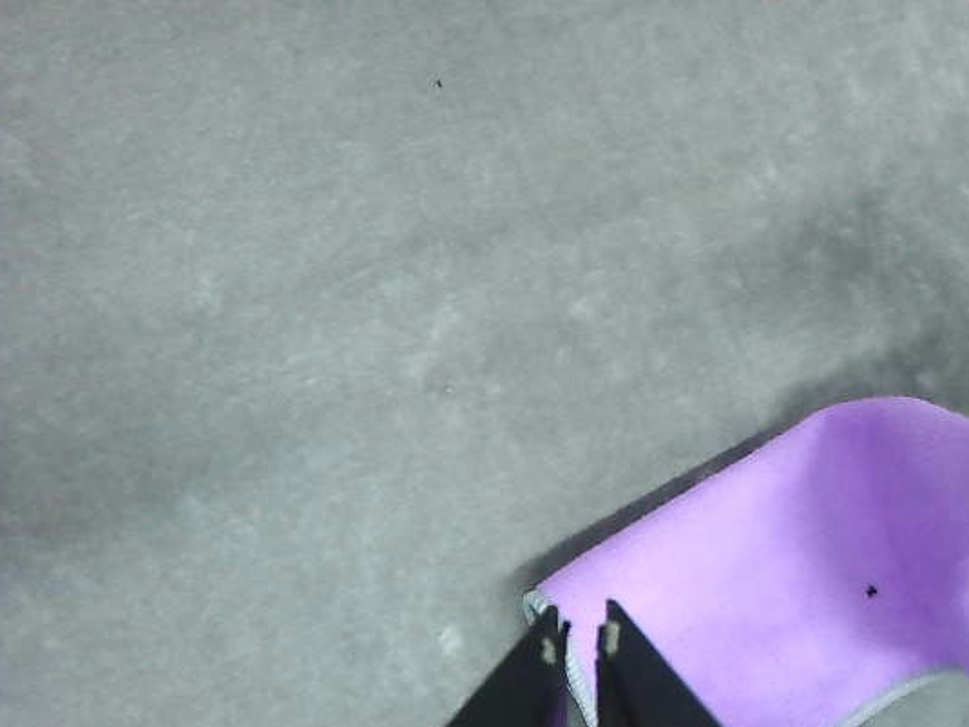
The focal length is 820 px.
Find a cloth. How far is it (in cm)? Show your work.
Position in the image: (808, 581)
Edge pixels: (767, 445), (866, 717)
Size in pixels = √((866 - 767)² + (717 - 445)²) = 289 px
True size ≈ 11.6 cm
Distance from the camera = focal length · true size / size in pixels = 820 · 11.6 / 289 = 32.9 cm
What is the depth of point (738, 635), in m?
0.321
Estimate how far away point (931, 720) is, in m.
0.363
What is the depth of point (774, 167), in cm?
39.5
